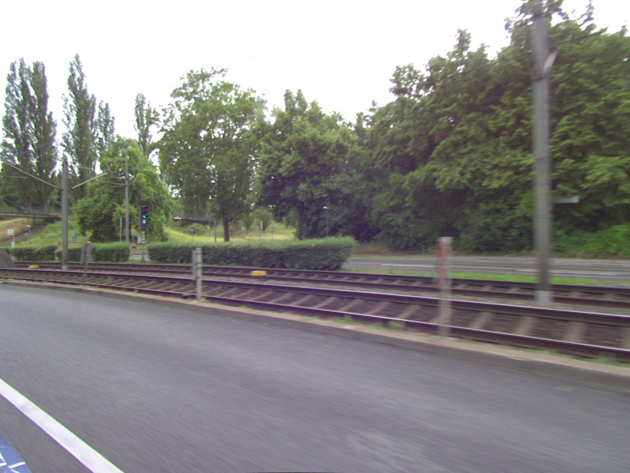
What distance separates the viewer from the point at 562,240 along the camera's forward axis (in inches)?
803

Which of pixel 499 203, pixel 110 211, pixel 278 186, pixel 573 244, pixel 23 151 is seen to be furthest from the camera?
pixel 23 151

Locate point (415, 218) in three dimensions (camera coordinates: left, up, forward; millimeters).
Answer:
(-6885, 1183, 27175)

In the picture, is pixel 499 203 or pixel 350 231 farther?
pixel 350 231

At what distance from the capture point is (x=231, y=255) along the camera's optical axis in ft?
62.2

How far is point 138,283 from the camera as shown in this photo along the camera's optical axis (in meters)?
13.6

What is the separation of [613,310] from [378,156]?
78.5ft

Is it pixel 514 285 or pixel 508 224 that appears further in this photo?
pixel 508 224

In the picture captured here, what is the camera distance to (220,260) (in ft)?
63.7

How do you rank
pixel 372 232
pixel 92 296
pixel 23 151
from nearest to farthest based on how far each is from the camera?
pixel 92 296 < pixel 372 232 < pixel 23 151

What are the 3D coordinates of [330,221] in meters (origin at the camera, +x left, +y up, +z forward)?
(-1.67, 1.63, 44.05)

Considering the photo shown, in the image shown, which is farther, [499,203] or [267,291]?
[499,203]

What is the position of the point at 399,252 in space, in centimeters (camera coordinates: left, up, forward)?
(-594, -113, 2808)

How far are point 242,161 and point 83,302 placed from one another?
24235 mm

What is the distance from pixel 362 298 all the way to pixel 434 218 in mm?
19541

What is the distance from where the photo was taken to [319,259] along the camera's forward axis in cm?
1565

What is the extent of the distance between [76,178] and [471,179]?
61470mm

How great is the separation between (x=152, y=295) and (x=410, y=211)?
19746 millimetres

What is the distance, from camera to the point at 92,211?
52422mm

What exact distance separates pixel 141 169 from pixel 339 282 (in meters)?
50.8

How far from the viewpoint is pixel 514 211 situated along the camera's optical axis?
2132cm

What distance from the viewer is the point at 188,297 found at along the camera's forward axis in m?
9.75

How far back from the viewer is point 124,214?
163 ft
